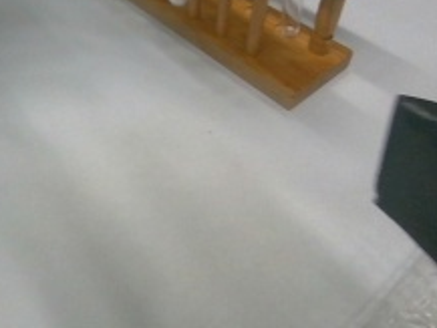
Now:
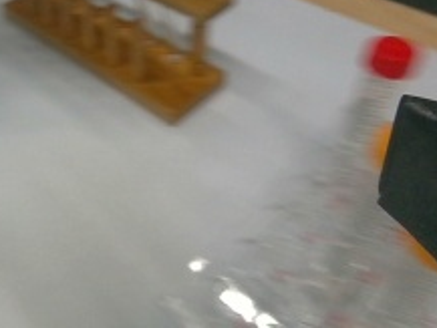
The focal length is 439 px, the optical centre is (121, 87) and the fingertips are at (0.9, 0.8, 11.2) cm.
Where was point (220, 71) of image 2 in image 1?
[348, 49]
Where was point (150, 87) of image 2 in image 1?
[262, 62]
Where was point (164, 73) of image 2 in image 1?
[277, 47]
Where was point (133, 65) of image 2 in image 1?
[247, 36]
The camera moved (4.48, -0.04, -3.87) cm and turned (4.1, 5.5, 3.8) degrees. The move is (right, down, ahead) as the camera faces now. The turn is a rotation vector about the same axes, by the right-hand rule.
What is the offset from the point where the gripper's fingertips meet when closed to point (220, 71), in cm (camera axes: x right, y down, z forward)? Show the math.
Same point in image 1: (348, 49)
Lens distortion: small
With the camera's turn undone = (348, 49) rotated by (-4.1, -5.5, -3.8) degrees = (294, 69)
Shift in x = 294 - 220 = 74 px
Pixels from centre = 294 - 121 = 173 px
Depth = (focal length × move right - pixels from centre × move ahead) / shift = (439 × 4.48 - 173 × (-3.87)) / 74 = (1966.72 - (-669.51)) / 74 = 2636.23 / 74 = 35.6 cm
Right of the camera = (x - centre x) × depth / focal length = (220 - 121) × 35.6 / 439 = 8.0 cm
Down from the camera = (y - centre y) × depth / focal length = (71 - 87) × 35.6 / 439 = -1.3 cm
Offset = (right, down, depth) - fingertips = (8.0, -1.3, 35.6) - (0.9, 0.8, 11.2) = (7.1, -2.1, 24.4) cm
Between the fingers? no
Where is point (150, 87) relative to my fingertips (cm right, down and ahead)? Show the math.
Same point in image 1: (262, 62)
Lens distortion: small
With the camera's turn undone = (262, 62) rotated by (-4.1, -5.5, -3.8) degrees = (216, 86)
Shift in x = 216 - 150 = 66 px
Pixels from centre = 216 - 121 = 95 px
Depth = (focal length × move right - pixels from centre × move ahead) / shift = (439 × 4.48 - 95 × (-3.87)) / 66 = (1966.72 - (-367.65)) / 66 = 2334.37 / 66 = 35.4 cm
Right of the camera = (x - centre x) × depth / focal length = (150 - 121) × 35.4 / 439 = 2.3 cm
Down from the camera = (y - centre y) × depth / focal length = (87 - 87) × 35.4 / 439 = 0.0 cm
Offset = (right, down, depth) - fingertips = (2.3, 0.0, 35.4) - (0.9, 0.8, 11.2) = (1.4, -0.8, 24.2) cm
Between the fingers? no
